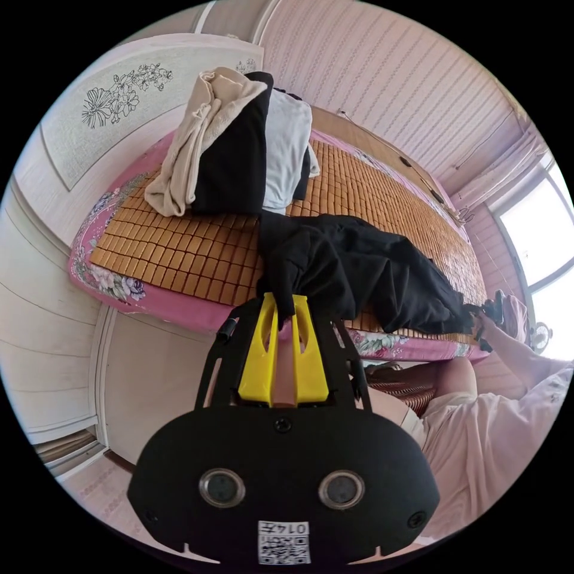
distant one of pixel x=324, y=159, pixel x=281, y=177	pixel x=324, y=159
viewer distance to pixel x=165, y=253	12 inches
sensor-to-pixel x=235, y=265 distance	13 inches
sensor-to-pixel x=404, y=344 distance	16 inches
